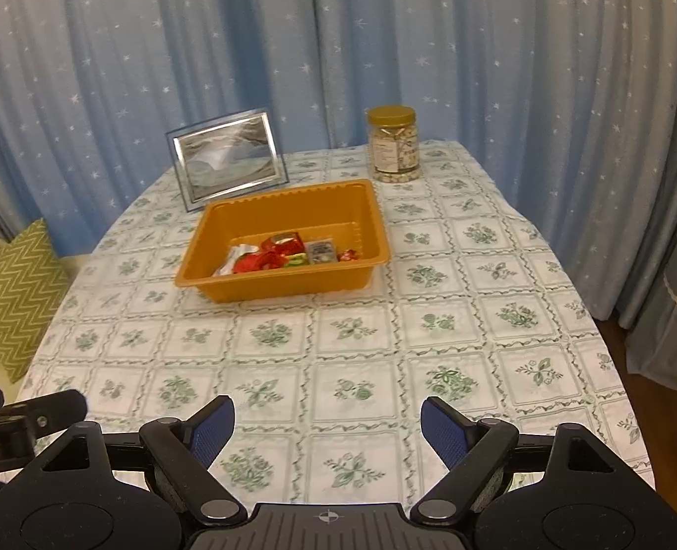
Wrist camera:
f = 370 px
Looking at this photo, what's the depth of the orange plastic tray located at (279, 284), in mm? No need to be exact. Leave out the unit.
459
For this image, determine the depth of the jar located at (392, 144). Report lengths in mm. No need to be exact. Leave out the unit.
662
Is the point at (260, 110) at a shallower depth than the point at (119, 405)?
No
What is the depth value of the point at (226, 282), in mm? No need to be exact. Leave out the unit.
448
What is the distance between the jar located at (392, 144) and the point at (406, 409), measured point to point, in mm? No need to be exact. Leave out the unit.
498
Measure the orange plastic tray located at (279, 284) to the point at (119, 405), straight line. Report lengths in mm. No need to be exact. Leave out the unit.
251
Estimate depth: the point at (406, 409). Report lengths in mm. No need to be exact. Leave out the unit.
334
